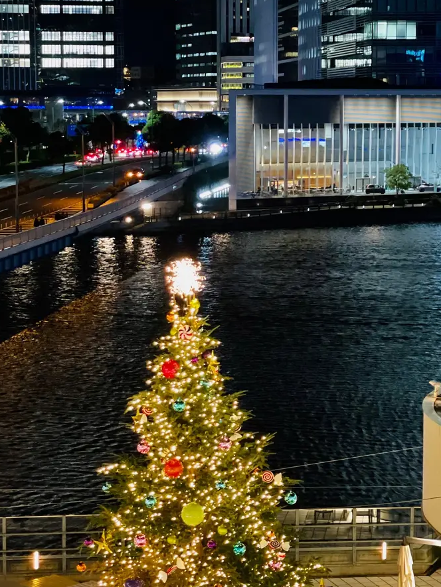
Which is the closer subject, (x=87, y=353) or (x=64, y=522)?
(x=64, y=522)

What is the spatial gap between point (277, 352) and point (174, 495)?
45.0 meters

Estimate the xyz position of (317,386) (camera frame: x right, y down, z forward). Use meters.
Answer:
(3.83, 3.66, 49.93)

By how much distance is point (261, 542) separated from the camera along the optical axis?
39.4ft

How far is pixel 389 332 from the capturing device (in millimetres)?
61465

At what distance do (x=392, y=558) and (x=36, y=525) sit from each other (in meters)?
15.1

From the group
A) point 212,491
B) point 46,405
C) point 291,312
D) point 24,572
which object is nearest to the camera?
point 212,491

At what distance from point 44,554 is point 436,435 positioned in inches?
408

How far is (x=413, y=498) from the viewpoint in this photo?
118ft

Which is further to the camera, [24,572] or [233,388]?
[233,388]

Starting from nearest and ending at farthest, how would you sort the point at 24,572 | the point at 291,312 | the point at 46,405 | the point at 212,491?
the point at 212,491 → the point at 24,572 → the point at 46,405 → the point at 291,312

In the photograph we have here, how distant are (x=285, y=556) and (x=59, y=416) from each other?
33.1m

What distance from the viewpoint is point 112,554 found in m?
12.2

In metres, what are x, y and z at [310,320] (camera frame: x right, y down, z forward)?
(4.60, 1.36, 64.97)

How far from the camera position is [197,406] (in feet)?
39.2

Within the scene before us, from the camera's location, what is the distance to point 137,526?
11858mm

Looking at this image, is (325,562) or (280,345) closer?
(325,562)

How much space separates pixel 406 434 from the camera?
42.9 metres

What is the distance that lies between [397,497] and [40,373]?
21060mm

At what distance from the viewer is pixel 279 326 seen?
63145 mm

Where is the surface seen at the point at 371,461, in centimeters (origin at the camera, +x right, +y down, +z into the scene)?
(466, 521, 3918)

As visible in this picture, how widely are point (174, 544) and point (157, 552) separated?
186 millimetres

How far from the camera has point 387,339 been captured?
59774 millimetres
